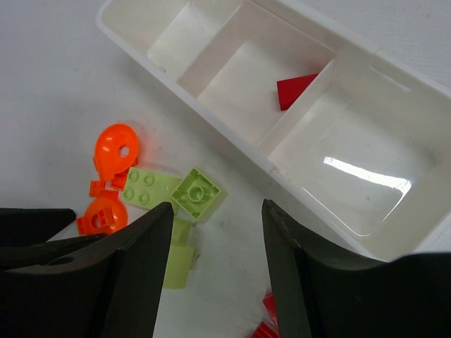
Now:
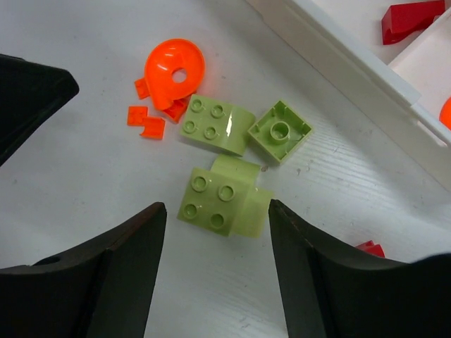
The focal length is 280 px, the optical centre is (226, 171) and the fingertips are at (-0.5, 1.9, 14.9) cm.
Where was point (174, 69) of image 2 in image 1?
[119, 146]
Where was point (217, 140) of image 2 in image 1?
[149, 204]
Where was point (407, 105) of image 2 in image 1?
[268, 174]
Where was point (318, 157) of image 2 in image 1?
[237, 211]
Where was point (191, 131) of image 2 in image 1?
[129, 197]
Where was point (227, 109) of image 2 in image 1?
[156, 177]
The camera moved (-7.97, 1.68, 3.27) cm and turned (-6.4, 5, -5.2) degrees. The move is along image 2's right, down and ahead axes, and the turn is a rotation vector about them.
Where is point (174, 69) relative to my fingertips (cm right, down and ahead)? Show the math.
In image 1: (119, 146)
Lens distortion: small
Without the rotation = (119, 146) rotated by (6.4, -5, 5.2) degrees = (92, 101)
Shift in x = 92 − 174 = -82 px
Pixels from centre = 92 − 226 = -134 px
Depth = (focal length × move right − pixels from centre × move ahead) / shift = (280 × (-7.97) − (-134) × 3.27) / (-82) = (-2231.6 − (-438.18)) / (-82) = -1793.42 / (-82) = 21.9 cm
Right of the camera = (x − centre x) × depth / focal length = (174 − 226) × 21.9 / 280 = -4.1 cm
Down from the camera = (y − centre y) × depth / focal length = (69 − 171) × 21.9 / 280 = -8.0 cm
From the fingertips = (right, down, depth) − fingertips = (-4.1, -8.0, 21.9) − (-0.5, 1.9, 14.9) = (-3.6, -9.9, 7.0) cm
If I closed now, would that point be between the fingertips? no
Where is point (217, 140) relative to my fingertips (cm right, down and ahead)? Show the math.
In image 1: (149, 204)
Lens distortion: small
Without the rotation = (149, 204) rotated by (6.4, -5, 5.2) degrees = (121, 165)
Shift in x = 121 − 217 = -96 px
Pixels from centre = 121 − 226 = -105 px
Depth = (focal length × move right − pixels from centre × move ahead) / shift = (280 × (-7.97) − (-105) × 3.27) / (-96) = (-2231.6 − (-343.35)) / (-96) = -1888.25 / (-96) = 19.7 cm
Right of the camera = (x − centre x) × depth / focal length = (217 − 226) × 19.7 / 280 = -0.6 cm
Down from the camera = (y − centre y) × depth / focal length = (140 − 171) × 19.7 / 280 = -2.2 cm
From the fingertips = (right, down, depth) − fingertips = (-0.6, -2.2, 19.7) − (-0.5, 1.9, 14.9) = (-0.1, -4.1, 4.8) cm
If I closed now, would that point be between the fingertips? no
